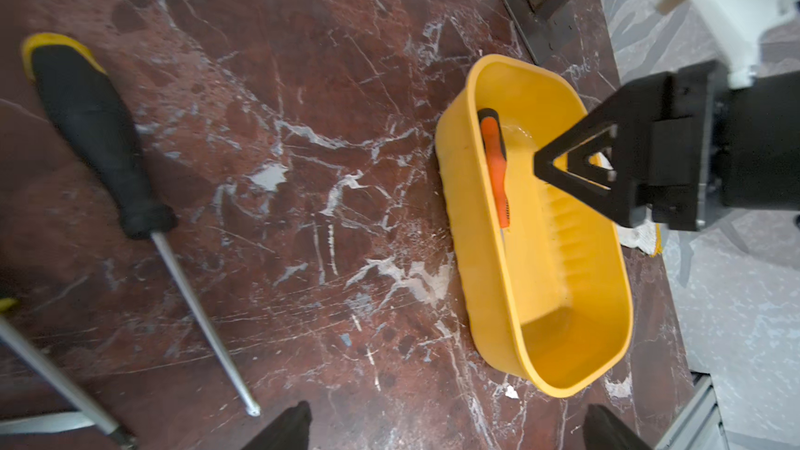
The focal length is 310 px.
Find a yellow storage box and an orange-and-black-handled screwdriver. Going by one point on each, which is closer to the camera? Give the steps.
Yellow storage box: at (544, 284), depth: about 32.9 cm
Orange-and-black-handled screwdriver: at (488, 118), depth: about 27.8 cm
Compare the depths: 27.8 < 32.9
Answer: orange-and-black-handled screwdriver
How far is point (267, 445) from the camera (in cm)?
7.6
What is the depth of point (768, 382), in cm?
48.5
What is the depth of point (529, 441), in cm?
28.2
